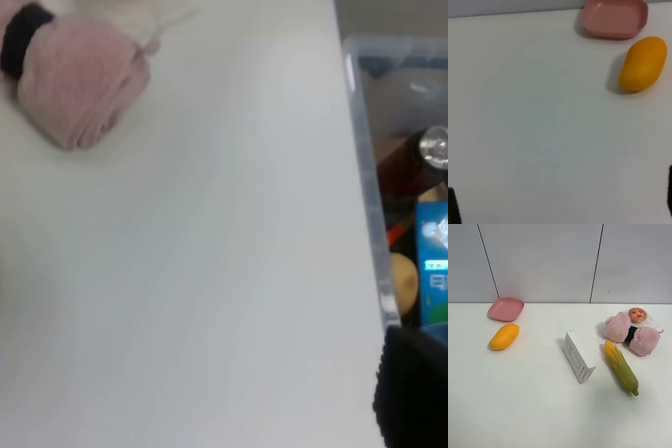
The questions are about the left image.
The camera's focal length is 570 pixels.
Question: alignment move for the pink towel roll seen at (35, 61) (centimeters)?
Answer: left by 9.3 cm and up by 2.3 cm

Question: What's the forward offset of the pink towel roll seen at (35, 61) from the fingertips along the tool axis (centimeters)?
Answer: ~32.7 cm

